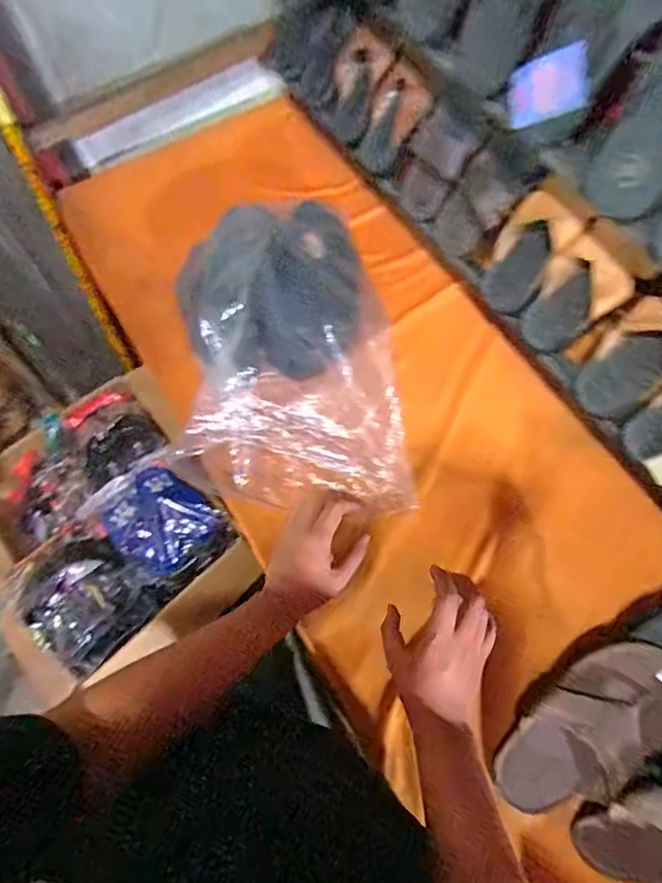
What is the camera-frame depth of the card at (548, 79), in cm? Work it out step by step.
Edge pixels: (506, 99), (588, 70)
Real span across the line of sight: about 9.2 cm
Apparent span = sqrt((588 - 506)^2 + (99 - 70)^2) = 87 px
Focal length: about 530 px
Depth = focal length * real span / apparent span = 530 * 9.2 / 87 = 56.0 cm
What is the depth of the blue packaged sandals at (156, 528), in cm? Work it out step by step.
Edge pixels: (121, 479), (208, 547)
Real span across the line of sight: about 23.4 cm
Apparent span = sqrt((208 - 121)^2 + (547 - 479)^2) = 110 px
Depth = focal length * real span / apparent span = 530 * 23.4 / 110 = 112.7 cm
